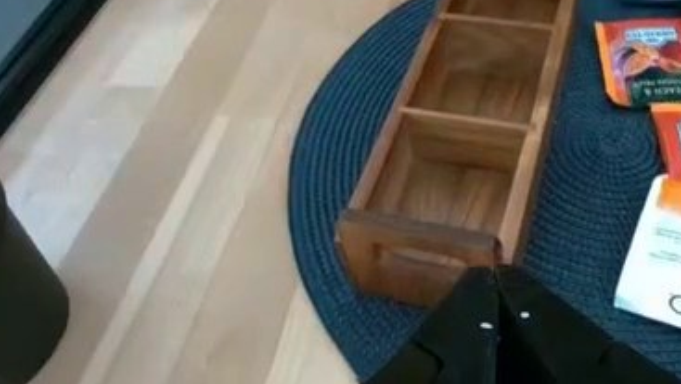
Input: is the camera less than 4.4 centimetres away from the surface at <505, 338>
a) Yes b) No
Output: b
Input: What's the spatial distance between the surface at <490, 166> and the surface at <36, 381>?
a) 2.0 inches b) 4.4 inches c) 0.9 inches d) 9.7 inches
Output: d
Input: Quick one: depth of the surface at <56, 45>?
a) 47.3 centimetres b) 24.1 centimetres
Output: a
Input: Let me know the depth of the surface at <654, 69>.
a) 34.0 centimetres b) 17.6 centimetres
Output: a
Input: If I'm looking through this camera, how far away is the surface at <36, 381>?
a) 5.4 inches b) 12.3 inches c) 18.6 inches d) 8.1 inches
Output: b
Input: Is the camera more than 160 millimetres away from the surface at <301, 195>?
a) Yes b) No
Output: a
